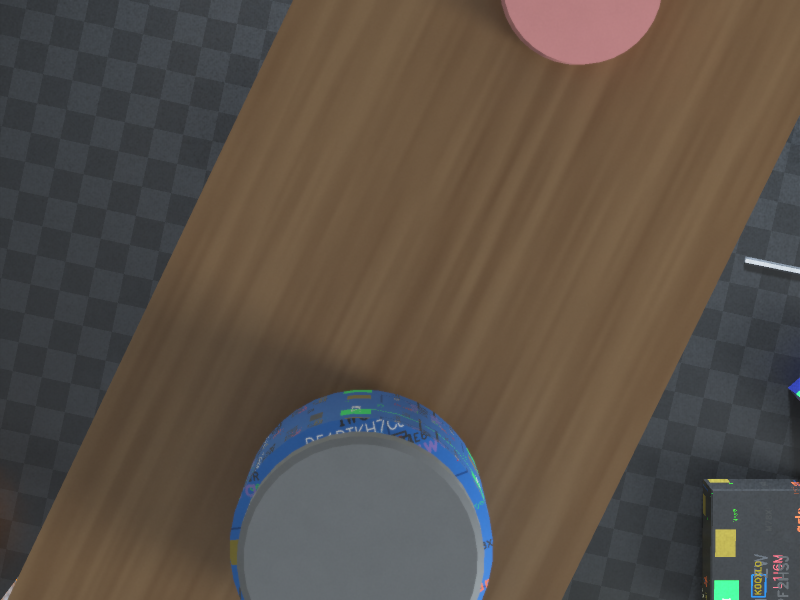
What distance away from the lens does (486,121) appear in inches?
34.27

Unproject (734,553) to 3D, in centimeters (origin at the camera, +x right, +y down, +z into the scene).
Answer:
(16.5, 12.5, 138.6)

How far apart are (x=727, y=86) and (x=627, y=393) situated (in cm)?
10.1

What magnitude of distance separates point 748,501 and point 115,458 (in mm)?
572

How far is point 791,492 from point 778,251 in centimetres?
12.3

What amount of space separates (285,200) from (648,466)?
58.3cm

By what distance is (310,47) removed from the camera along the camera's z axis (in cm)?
86.8

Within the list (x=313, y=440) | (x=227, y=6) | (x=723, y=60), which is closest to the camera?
(x=313, y=440)

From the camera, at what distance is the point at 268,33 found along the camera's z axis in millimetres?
1403

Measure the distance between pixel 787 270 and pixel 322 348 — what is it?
0.578 metres

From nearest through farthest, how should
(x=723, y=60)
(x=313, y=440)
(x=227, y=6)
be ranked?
(x=313, y=440), (x=723, y=60), (x=227, y=6)

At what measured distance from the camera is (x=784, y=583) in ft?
4.552

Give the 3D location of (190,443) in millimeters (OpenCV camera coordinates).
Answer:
(-66, 45, 878)

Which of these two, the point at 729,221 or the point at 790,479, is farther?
the point at 790,479

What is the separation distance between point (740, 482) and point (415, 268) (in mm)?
569

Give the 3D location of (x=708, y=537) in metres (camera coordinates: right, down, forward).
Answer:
(0.154, 0.118, 1.397)

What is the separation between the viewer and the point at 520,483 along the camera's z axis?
2.884 ft

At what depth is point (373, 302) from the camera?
2.869 ft

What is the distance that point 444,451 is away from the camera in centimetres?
79.7

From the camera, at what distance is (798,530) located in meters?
1.385

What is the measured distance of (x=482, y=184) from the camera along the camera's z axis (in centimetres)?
87.2

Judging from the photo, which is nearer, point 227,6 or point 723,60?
point 723,60
